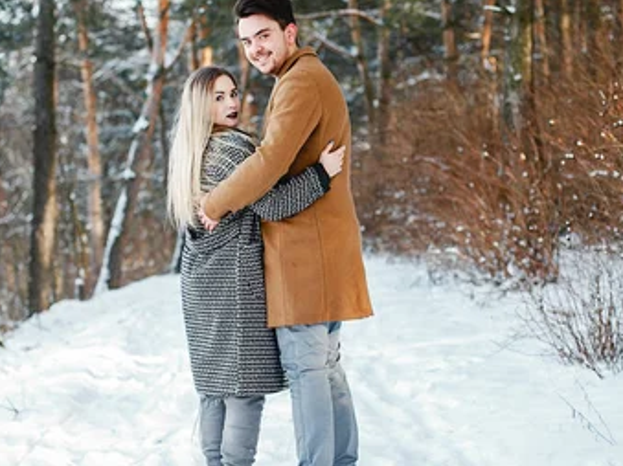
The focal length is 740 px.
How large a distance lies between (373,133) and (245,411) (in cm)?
1165

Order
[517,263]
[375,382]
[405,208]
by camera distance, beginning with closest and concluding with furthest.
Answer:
[375,382]
[517,263]
[405,208]

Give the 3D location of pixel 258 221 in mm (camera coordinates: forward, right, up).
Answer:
(2856, -206, 45)

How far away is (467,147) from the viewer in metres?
8.18

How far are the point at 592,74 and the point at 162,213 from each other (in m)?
17.6

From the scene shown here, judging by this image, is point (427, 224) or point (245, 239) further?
point (427, 224)

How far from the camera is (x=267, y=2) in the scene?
9.13ft

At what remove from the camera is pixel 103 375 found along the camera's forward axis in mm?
5674

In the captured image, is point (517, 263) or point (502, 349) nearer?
point (502, 349)

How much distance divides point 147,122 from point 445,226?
6.20m

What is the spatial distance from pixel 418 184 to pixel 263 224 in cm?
720

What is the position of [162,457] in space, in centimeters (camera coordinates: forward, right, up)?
(380, -77, -116)

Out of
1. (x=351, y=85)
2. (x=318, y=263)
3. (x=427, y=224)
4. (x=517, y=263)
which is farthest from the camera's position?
(x=351, y=85)

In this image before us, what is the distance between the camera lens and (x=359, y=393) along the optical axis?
4657 millimetres

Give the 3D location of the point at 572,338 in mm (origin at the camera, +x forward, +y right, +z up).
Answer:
(4374, 1519, -617)

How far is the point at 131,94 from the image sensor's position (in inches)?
705

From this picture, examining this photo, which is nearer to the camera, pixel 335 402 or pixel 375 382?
pixel 335 402

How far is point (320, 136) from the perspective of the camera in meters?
2.76

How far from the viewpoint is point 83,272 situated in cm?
1826

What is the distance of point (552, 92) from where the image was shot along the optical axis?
781cm

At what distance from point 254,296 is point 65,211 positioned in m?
22.4

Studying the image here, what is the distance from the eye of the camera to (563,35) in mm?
10874

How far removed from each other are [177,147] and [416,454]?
184cm
